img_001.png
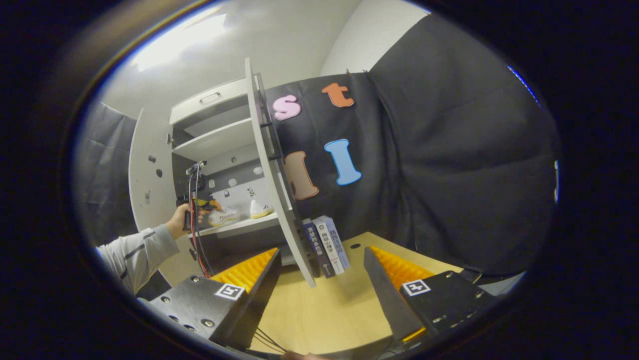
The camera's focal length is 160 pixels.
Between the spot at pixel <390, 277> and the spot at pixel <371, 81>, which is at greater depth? The spot at pixel <371, 81>.
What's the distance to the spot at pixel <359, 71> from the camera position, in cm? 113.8 centimeters.
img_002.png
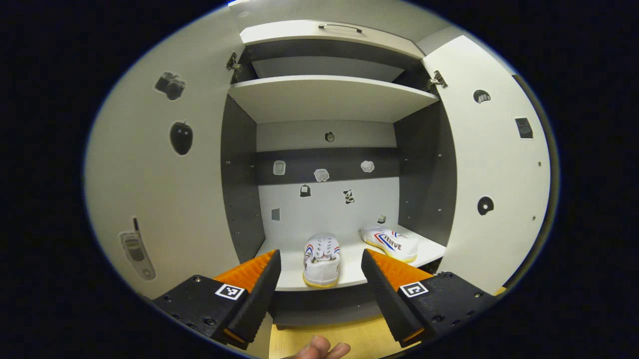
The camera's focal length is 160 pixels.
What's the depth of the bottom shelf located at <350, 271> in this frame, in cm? 29.1 centimeters.
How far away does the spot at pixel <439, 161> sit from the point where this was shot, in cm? 32.1 centimeters.
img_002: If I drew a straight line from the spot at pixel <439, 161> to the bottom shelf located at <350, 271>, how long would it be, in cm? 37.2 centimeters.
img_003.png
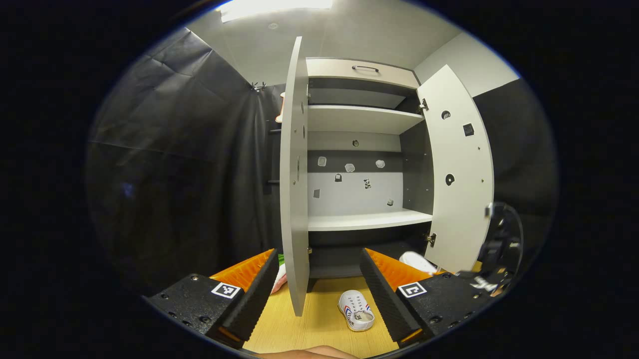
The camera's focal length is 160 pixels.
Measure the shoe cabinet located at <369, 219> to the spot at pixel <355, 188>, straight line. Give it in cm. 23.1 centimeters.
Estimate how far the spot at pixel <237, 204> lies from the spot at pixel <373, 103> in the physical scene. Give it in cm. 89.6 centimeters.
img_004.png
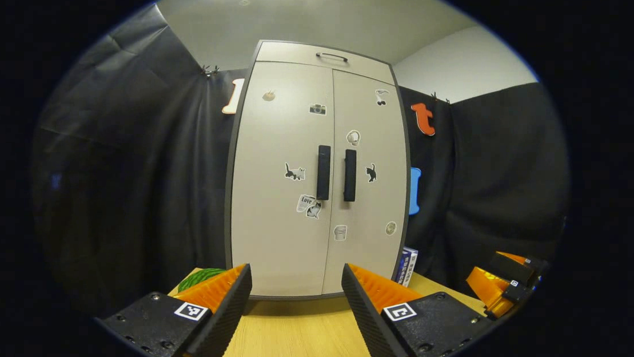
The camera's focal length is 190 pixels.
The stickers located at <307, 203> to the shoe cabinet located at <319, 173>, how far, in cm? 7.8 centimeters.
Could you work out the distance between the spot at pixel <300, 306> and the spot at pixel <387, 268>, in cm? 31.6 centimeters.
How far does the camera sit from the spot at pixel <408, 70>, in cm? 172.8 centimeters.
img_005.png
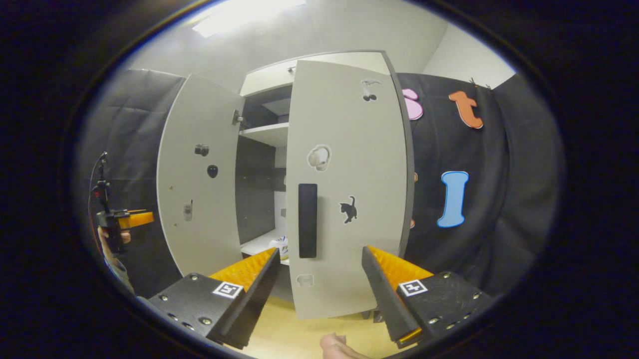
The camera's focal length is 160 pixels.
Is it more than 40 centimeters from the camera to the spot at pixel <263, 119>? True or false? True.
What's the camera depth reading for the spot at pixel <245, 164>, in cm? 52.9 centimeters.
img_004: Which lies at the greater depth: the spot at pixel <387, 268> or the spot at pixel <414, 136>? The spot at pixel <414, 136>.
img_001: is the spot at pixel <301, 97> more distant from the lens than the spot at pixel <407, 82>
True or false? True.
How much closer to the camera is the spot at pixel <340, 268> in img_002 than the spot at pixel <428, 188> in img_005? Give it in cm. 32.2 centimeters.
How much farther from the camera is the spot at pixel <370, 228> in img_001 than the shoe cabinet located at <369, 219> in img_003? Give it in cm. 45.5 centimeters.
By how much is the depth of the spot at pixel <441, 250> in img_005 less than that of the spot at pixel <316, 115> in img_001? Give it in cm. 39.2 centimeters.
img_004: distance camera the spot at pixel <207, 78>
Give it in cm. 84.1 centimeters.
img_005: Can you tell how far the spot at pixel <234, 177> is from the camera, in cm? 46.5 centimeters.
